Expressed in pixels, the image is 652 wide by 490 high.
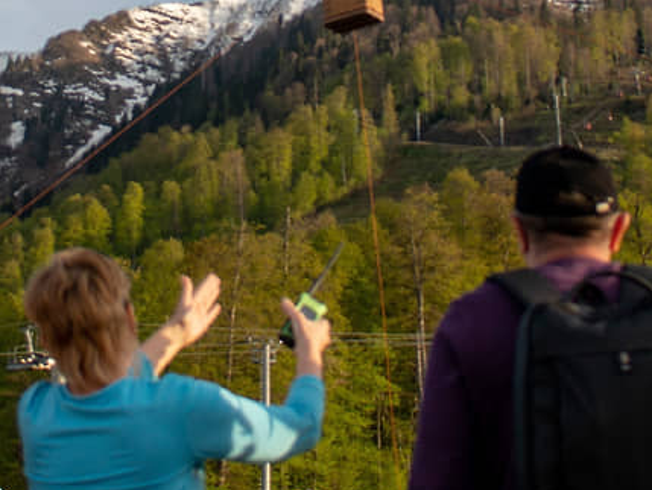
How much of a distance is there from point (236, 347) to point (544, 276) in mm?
33712

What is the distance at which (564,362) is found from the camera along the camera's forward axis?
7.26 ft

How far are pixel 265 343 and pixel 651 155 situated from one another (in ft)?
204

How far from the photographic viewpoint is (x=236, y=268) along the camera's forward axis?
38.0m

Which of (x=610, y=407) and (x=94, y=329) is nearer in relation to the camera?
(x=610, y=407)

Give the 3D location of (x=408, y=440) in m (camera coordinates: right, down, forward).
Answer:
(3.10, 7.58, 42.81)

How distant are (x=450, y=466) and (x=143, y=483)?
0.75 m

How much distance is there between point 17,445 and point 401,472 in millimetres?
13364

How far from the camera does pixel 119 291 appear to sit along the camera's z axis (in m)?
2.72

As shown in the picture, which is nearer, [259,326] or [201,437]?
[201,437]

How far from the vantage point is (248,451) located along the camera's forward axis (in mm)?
2581

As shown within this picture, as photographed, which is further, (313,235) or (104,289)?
(313,235)

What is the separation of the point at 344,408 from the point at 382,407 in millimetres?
5683

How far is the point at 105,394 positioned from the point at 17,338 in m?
42.5

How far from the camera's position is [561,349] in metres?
2.22

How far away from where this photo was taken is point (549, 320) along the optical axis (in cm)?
225

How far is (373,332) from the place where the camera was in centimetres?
4878

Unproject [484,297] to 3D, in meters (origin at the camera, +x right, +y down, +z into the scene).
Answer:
(0.34, 0.11, 2.42)

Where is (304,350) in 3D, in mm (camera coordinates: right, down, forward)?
(-59, 276, 2830)

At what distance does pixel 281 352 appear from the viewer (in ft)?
114

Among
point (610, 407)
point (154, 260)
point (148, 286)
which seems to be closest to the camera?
point (610, 407)

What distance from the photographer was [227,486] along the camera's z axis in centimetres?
3250

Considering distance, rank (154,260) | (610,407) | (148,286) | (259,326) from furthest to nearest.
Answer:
(154,260) > (148,286) > (259,326) > (610,407)
